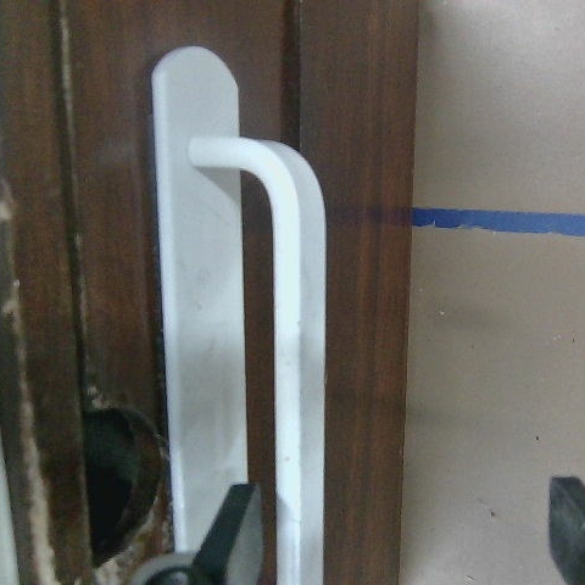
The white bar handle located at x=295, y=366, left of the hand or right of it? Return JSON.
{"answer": "left"}
